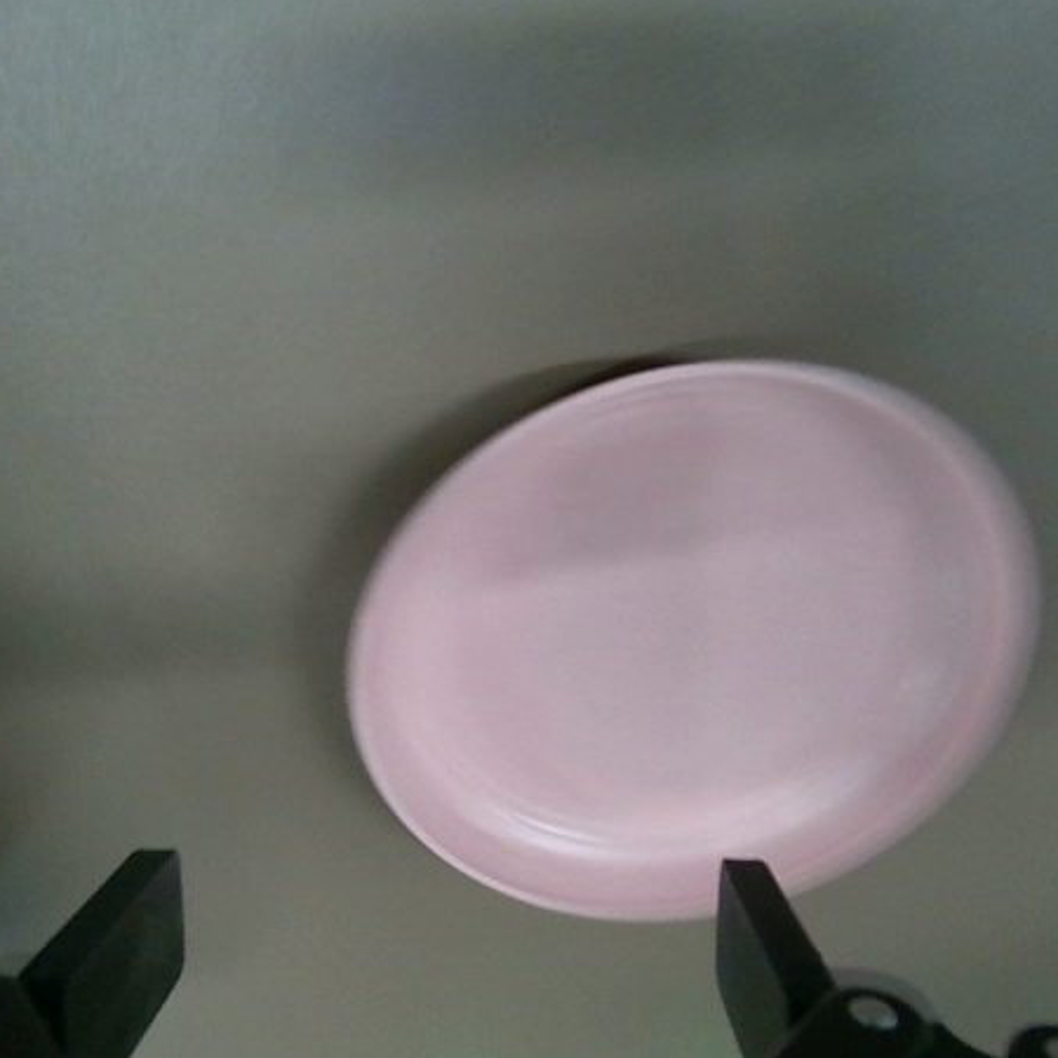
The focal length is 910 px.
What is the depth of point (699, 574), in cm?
27.9
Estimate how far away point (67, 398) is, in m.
0.237
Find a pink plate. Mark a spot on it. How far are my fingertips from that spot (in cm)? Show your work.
Where the fingertips would meet: pixel (450, 907), depth ~ 16.4 cm
Pink plate: pixel (699, 635), depth ~ 29.0 cm
Ahead = object depth - fingertip depth = 29.0 - 16.4 = 12.6 cm
Right of the fingertips ~ 7.1 cm
Down from the fingertips ~ -3.9 cm
Distance = sqrt(ahead**2 + right**2 + down**2) = sqrt(12.6**2 + 7.1**2 + (-3.9)**2) = 15.0 cm
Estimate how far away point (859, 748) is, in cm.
31.4
